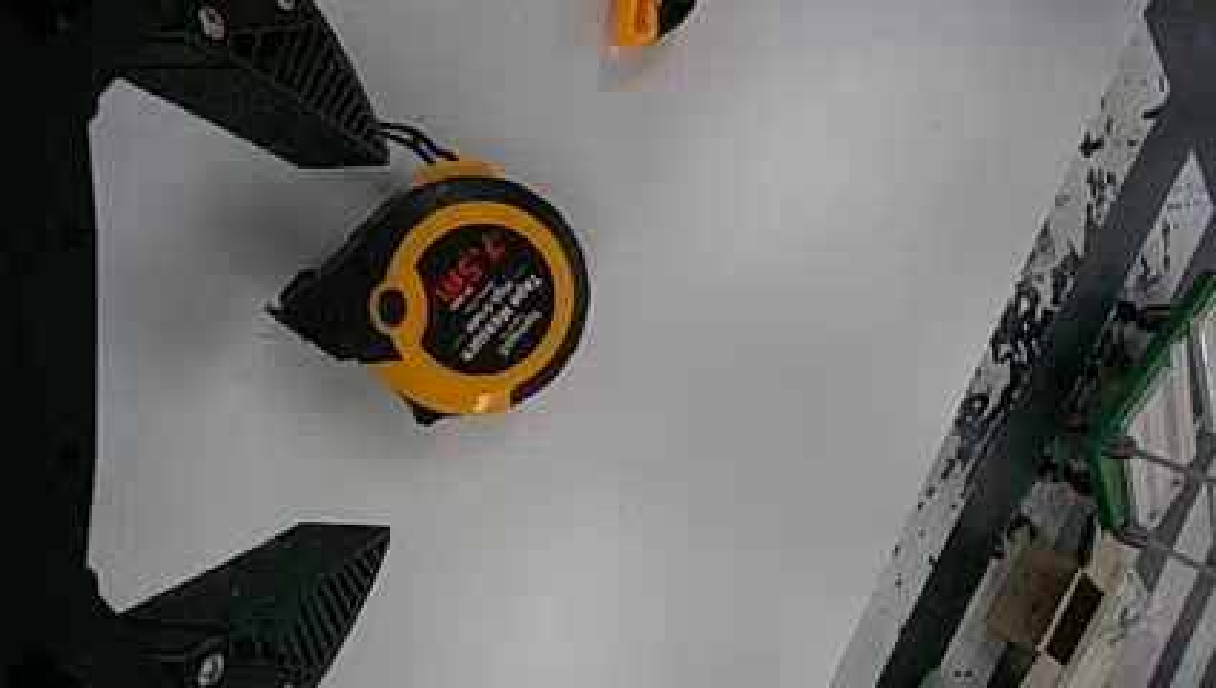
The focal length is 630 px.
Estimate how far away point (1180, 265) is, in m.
2.401
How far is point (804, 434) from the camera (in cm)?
34.0
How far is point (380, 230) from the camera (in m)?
0.174
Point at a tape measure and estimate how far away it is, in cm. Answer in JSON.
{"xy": [445, 299], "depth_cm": 18.3}
